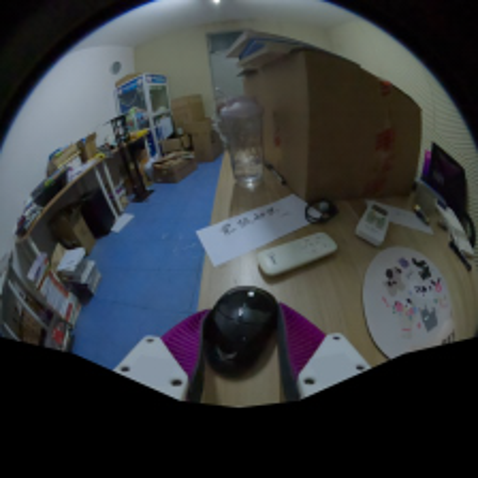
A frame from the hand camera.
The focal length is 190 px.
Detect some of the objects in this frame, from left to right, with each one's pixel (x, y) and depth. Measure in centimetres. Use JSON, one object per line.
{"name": "large cardboard box", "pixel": [171, 171], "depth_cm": 225.7}
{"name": "large cardboard box", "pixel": [176, 144], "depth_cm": 253.6}
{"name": "large cardboard box", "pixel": [186, 109], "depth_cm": 236.9}
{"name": "large cardboard box", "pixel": [205, 141], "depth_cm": 268.4}
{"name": "white paper strip", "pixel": [222, 242], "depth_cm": 30.1}
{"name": "clear plastic pitcher", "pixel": [240, 116], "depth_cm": 31.3}
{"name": "white remote control", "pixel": [276, 261], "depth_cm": 24.0}

